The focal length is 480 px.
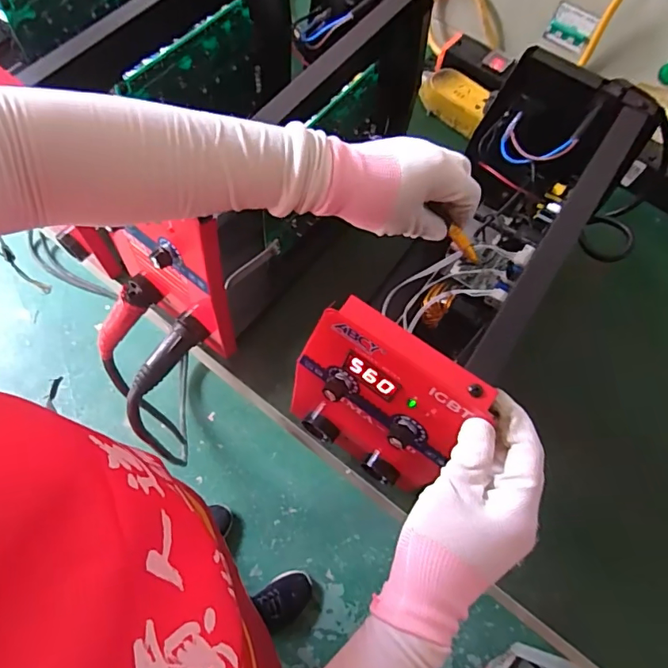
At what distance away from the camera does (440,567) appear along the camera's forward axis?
0.896ft

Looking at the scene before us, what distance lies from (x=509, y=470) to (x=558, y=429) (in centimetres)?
72.4

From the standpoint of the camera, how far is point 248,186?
32.6 cm

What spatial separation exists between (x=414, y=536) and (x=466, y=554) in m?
0.031

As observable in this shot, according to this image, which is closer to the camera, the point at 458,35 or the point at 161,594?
the point at 161,594

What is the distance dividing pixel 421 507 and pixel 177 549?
0.152 metres

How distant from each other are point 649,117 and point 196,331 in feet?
1.464

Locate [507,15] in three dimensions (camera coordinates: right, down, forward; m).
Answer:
(0.235, -0.437, 0.710)

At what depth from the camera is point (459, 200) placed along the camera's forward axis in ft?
1.273

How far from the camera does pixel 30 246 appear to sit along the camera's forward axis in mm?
1484

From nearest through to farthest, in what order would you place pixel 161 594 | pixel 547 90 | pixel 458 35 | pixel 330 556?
pixel 161 594
pixel 547 90
pixel 458 35
pixel 330 556

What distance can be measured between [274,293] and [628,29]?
55.7cm

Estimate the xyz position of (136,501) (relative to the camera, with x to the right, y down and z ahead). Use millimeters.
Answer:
(-110, 93, 251)

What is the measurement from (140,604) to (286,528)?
3.534ft

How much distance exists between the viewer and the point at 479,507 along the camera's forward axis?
28.9 centimetres

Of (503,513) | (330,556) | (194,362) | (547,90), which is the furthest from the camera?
(194,362)

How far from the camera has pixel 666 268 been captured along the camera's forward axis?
697mm

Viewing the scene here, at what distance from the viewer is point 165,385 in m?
1.287

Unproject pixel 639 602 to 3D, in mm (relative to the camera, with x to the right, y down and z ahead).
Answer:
(299, 266, 482)

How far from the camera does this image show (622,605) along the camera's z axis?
0.483 meters

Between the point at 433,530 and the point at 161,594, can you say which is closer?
the point at 161,594

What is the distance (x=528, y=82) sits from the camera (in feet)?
1.544
